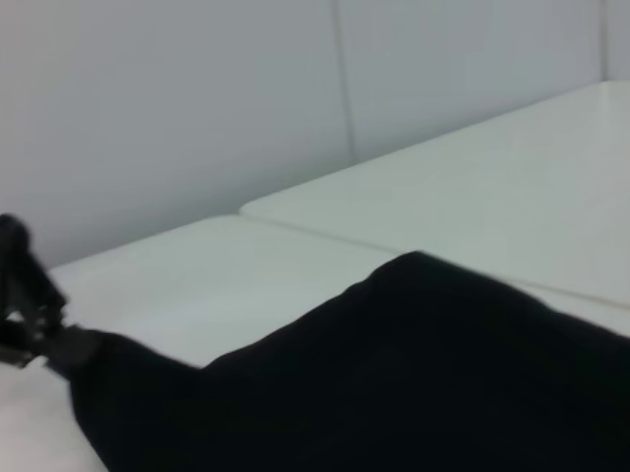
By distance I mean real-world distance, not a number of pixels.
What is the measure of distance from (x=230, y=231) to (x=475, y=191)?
22.0 cm

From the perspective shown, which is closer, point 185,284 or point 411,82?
point 185,284

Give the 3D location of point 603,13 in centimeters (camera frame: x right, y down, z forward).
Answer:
(37.0, -28.6, 112.0)

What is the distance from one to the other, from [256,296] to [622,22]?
0.729 metres

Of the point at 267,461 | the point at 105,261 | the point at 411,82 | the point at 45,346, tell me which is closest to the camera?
the point at 267,461

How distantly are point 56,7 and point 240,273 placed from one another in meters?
0.304

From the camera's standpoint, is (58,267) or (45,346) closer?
(45,346)

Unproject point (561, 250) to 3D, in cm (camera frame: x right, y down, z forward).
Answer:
(16.8, 1.0, 59.6)

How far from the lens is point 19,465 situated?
0.433 meters

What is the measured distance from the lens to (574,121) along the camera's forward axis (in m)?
0.976

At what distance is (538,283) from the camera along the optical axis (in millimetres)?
545

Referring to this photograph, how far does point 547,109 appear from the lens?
1.061 m

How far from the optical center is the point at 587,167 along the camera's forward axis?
2.587 feet

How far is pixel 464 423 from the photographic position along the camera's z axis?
1.255ft

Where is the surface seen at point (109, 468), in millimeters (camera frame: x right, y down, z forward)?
(-95, 108, 407)

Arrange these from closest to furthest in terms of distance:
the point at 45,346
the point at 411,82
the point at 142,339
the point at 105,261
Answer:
the point at 45,346
the point at 142,339
the point at 105,261
the point at 411,82

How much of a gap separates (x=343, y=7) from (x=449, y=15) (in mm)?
148

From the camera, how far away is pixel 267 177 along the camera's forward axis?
914 millimetres

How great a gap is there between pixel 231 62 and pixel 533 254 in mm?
401

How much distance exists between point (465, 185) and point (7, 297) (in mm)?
455

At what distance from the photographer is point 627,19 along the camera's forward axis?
1098 millimetres

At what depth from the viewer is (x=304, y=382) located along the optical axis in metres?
0.437

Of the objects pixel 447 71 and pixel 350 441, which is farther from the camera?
pixel 447 71
